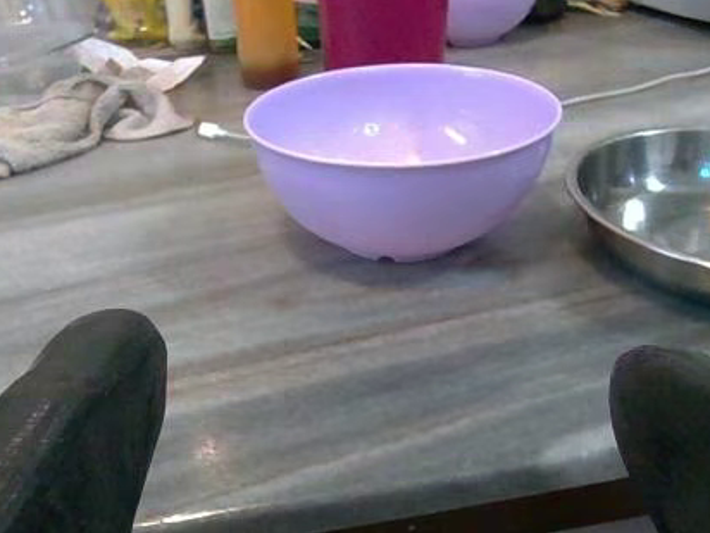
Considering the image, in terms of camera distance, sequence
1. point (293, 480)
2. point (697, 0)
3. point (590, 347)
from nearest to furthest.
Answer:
point (293, 480)
point (590, 347)
point (697, 0)

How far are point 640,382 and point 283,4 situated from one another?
0.499 metres

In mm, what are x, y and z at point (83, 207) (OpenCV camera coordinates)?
(-150, -32, 386)

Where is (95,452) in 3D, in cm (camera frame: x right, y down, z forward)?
(-2.7, 2.0, 7.2)

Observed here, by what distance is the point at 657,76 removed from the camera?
54.2cm

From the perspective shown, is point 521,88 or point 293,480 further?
point 521,88

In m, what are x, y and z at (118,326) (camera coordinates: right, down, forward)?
(-0.030, 0.008, 0.088)

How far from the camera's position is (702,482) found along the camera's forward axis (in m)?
0.078

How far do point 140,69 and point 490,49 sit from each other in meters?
0.311

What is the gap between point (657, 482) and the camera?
8.9 centimetres

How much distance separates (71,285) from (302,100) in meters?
0.142

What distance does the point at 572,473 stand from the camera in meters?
0.212

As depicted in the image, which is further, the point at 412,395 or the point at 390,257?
the point at 390,257

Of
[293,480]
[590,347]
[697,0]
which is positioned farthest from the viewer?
[697,0]

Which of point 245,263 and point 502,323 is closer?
point 502,323

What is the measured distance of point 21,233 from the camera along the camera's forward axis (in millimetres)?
361

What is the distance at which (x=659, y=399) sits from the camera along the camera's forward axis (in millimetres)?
89

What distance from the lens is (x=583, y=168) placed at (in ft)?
1.073

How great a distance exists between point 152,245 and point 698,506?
29.8cm

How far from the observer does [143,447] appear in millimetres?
91

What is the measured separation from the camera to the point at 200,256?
12.94 inches

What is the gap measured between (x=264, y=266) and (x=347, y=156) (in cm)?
7.8

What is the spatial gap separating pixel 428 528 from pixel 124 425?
15.4 cm
